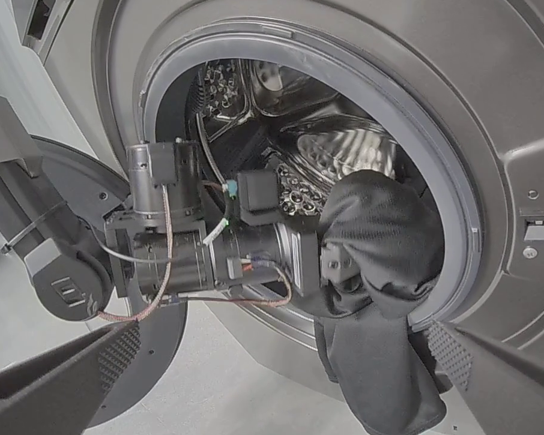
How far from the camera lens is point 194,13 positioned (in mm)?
171

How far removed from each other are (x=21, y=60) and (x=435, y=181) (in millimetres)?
2387

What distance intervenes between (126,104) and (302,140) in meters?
0.376

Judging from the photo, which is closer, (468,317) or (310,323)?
(468,317)

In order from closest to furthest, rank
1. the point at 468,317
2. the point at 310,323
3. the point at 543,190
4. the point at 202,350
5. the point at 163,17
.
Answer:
1. the point at 543,190
2. the point at 163,17
3. the point at 468,317
4. the point at 310,323
5. the point at 202,350

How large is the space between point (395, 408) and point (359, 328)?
97 millimetres

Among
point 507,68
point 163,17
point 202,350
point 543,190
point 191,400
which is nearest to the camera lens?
point 507,68

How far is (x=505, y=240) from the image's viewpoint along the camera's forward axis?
0.158 m

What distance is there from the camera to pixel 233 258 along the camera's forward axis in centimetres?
23.1

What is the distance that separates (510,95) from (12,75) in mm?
2860

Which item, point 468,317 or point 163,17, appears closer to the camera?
point 163,17

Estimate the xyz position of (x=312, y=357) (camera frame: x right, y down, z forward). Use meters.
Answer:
(0.060, 0.215, 0.461)

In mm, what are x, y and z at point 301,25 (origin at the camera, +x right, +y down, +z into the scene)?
(15, -99, 141)

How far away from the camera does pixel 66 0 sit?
209 millimetres

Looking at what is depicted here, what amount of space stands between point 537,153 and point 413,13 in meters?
0.088

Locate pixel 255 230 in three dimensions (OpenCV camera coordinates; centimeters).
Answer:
(-1.2, 1.0, 23.6)

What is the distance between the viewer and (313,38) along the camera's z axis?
0.138 m

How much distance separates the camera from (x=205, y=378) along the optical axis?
71.8cm

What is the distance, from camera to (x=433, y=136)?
0.139m

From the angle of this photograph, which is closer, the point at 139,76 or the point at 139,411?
the point at 139,76

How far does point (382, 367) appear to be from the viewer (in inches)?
11.13

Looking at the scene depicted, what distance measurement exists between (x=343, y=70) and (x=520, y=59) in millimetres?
82

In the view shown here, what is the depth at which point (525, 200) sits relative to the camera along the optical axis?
0.136 metres
